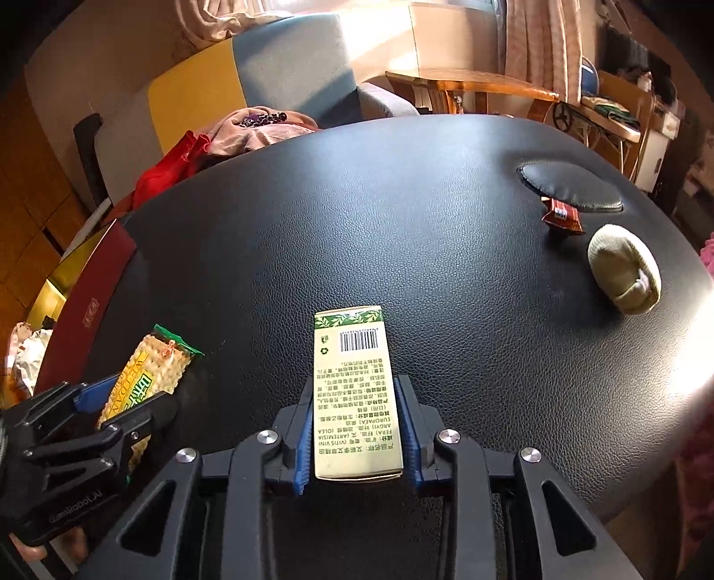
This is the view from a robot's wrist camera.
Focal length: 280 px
In camera coordinates, the spot at pixel <456, 152> has a depth of 27.5 cm.
From the viewpoint of this photo, the spot at pixel <446, 328> is 14.5 cm away.
Out of the spot at pixel <188, 465> and the spot at pixel <341, 118>, the one further from the camera is the spot at pixel <341, 118>.
Seen from the camera, of the spot at pixel <498, 260> and the spot at pixel <567, 424> the further one is the spot at pixel <498, 260>.
Going straight from the spot at pixel <498, 260> to the spot at pixel <188, 465> covers 19.7 cm.
In camera coordinates, the spot at pixel <336, 316> has a depth of 11.7 cm.
